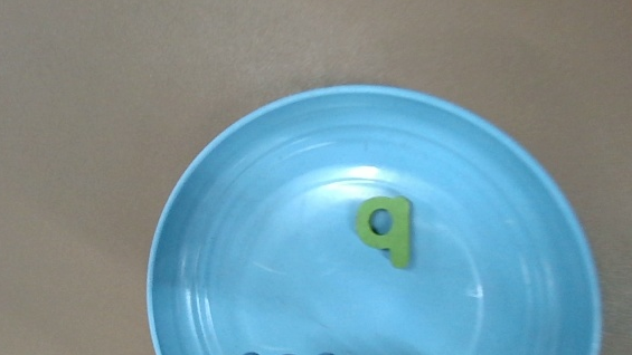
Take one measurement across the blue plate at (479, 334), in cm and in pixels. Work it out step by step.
Actual size ≈ 19.5 cm
Edge pixels: (149, 315), (591, 256)
Size in the image = √((591 − 149)² + (315 − 256)²) = 446 px
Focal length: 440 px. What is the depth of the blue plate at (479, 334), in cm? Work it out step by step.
Depth = focal length × actual size / size in the image = 440 × 19.5 / 446 = 19.2 cm
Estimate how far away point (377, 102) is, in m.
0.182
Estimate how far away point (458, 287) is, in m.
0.199
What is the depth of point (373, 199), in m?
0.199
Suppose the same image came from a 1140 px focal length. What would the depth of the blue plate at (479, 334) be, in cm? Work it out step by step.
Depth = focal length × actual size / size in the image = 1140 × 19.5 / 446 = 49.8 cm
